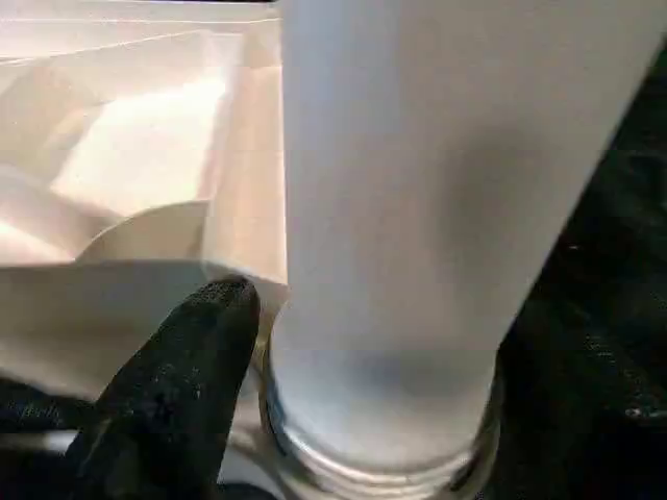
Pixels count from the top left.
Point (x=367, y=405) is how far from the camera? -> I'd estimate 7.3 cm.
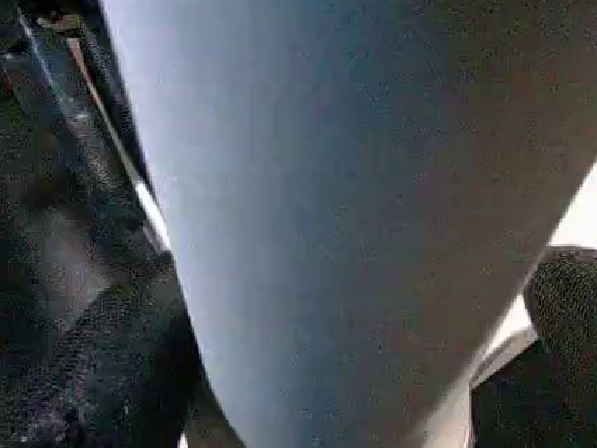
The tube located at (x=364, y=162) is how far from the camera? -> I'd estimate 4.2 cm.
